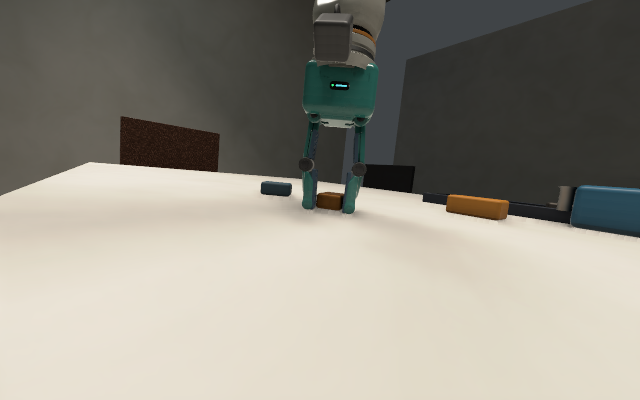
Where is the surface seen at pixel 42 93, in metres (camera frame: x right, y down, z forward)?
(-2.353, -0.903, 2.080)

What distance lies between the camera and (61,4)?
2078mm

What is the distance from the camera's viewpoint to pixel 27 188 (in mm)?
223

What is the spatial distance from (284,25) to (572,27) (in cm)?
419.0

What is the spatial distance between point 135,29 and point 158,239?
3.326 meters

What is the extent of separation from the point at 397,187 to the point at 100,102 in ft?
9.338

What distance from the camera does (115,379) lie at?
42mm

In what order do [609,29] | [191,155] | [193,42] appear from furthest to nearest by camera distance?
[609,29] → [193,42] → [191,155]

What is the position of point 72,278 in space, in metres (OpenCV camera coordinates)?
(-0.075, 0.024, 0.074)

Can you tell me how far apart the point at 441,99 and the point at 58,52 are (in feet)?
18.359

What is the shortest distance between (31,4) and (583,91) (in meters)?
6.272

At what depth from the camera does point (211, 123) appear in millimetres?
2964

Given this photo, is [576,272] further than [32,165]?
No

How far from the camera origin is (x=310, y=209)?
26.4 cm

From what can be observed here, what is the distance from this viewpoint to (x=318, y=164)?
13.525 ft

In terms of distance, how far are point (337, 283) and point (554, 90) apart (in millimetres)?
5365

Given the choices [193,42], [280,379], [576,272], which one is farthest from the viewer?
[193,42]

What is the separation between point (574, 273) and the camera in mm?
129

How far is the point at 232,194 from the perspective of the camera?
1.101 feet

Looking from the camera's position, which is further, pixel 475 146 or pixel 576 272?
pixel 475 146

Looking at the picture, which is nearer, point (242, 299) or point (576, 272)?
point (242, 299)

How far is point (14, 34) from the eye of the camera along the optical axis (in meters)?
1.944

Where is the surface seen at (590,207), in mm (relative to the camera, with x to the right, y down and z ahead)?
(361, 10, 327)
